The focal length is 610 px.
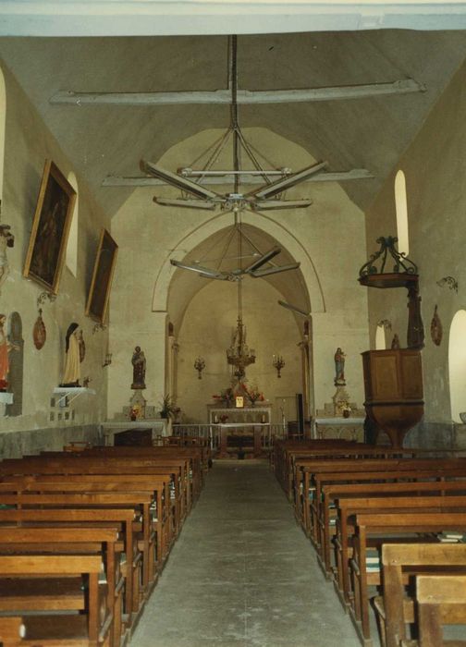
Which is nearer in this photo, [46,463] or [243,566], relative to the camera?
[243,566]

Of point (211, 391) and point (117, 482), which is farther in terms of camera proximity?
point (211, 391)

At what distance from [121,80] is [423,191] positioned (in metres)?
6.26

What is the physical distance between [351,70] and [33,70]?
6.06 meters

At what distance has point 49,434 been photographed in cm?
1109

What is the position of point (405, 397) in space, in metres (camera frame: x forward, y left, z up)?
(11.34, -3.21, -1.38)

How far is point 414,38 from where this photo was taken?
973 centimetres

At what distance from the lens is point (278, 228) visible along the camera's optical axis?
17.0m

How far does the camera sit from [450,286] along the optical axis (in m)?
9.91

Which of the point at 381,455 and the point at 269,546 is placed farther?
the point at 381,455

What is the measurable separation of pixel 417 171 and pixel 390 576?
10.5 m

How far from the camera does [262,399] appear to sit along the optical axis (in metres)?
22.4

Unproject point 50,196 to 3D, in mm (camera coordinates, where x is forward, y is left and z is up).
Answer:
(9922, 2969, 2067)

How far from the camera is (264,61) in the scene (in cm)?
1354

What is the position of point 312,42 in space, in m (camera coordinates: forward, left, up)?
(12.00, -1.57, 5.52)

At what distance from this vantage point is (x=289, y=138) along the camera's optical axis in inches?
667

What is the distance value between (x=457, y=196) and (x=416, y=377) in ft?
11.5

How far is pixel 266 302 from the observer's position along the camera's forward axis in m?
24.2

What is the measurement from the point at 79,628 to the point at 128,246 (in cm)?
1469

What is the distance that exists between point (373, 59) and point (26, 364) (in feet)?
26.8

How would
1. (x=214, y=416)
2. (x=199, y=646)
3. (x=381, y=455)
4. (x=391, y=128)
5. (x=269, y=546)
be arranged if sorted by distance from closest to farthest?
1. (x=199, y=646)
2. (x=269, y=546)
3. (x=381, y=455)
4. (x=391, y=128)
5. (x=214, y=416)

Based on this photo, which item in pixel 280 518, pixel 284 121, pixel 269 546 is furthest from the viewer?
pixel 284 121

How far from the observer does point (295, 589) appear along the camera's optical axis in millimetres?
4758
